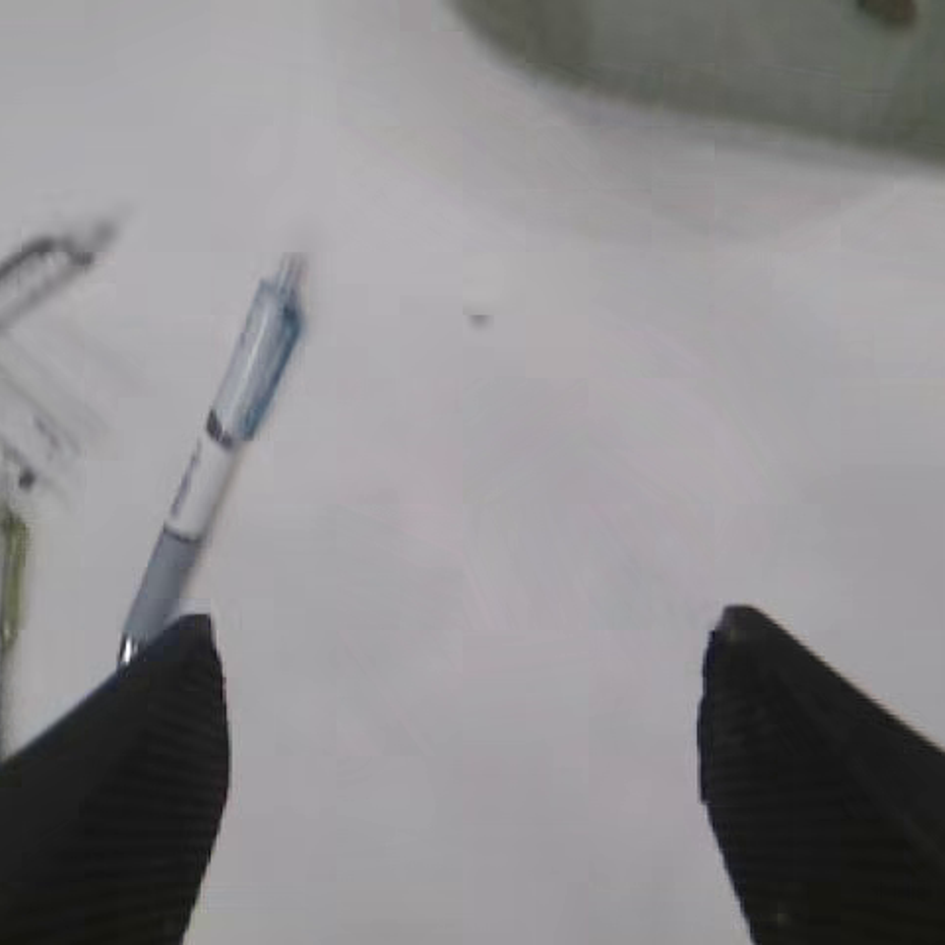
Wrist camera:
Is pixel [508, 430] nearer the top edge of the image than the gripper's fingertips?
Yes

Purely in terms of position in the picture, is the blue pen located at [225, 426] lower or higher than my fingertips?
Higher

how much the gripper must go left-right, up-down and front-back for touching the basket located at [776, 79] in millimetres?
Right: 90 mm, up: 52 mm, forward: 177 mm

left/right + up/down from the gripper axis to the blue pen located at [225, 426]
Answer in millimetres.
Left: 66 mm, down: 42 mm

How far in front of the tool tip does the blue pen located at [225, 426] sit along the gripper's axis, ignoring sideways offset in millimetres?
163 mm

